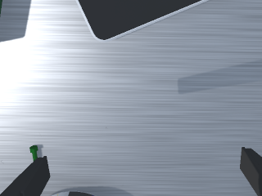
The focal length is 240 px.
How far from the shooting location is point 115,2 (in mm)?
159

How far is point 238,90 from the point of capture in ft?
0.626

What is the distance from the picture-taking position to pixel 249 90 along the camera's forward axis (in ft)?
0.625

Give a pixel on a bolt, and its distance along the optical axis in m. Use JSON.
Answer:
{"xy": [34, 151], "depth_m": 0.212}

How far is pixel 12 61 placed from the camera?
0.186 m

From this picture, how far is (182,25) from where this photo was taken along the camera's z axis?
0.171 m

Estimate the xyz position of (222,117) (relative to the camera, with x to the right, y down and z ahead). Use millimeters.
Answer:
(79, 16, 201)

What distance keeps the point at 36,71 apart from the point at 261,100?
7.34 inches

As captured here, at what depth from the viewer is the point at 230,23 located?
6.69 inches

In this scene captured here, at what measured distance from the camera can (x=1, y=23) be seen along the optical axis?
175 mm

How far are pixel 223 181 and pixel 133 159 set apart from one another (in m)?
0.091

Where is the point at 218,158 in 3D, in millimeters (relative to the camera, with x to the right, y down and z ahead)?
(81, 55, 217)

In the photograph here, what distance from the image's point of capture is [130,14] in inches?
6.37
